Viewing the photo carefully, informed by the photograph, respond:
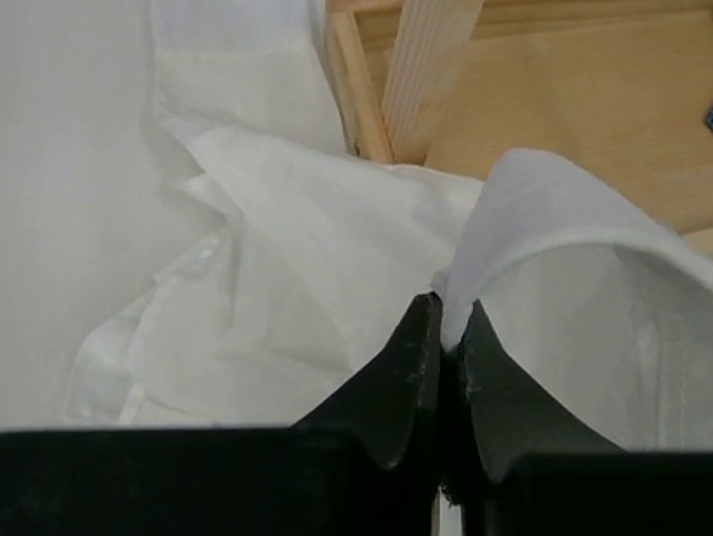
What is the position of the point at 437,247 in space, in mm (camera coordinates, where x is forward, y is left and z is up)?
(400, -48, 12)

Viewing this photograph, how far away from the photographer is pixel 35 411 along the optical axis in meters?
0.41

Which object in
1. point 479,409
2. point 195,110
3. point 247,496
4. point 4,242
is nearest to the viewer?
point 247,496

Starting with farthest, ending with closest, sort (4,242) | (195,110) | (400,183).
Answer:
(195,110)
(4,242)
(400,183)

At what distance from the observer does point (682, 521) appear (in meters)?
0.03

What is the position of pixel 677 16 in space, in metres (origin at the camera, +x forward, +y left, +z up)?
(0.545, -0.277, 0.217)

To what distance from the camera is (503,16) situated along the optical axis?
1.655ft

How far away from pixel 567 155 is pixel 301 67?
0.21 m

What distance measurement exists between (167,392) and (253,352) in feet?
0.17

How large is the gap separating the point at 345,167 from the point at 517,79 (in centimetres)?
17.4

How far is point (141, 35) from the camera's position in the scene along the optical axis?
0.50m

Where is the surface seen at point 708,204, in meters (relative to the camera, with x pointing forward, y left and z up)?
(0.485, -0.267, 0.047)

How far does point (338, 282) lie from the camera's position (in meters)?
0.45

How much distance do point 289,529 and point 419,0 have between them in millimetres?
316

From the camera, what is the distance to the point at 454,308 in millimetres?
133

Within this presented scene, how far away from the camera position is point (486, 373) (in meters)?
0.10

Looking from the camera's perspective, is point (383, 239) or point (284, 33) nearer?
point (383, 239)

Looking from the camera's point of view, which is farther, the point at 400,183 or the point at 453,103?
the point at 453,103

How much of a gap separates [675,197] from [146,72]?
1.300 feet

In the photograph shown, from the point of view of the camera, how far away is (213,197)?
0.46 metres

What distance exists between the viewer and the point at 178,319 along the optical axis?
433 millimetres

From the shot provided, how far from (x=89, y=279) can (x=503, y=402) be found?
0.39m
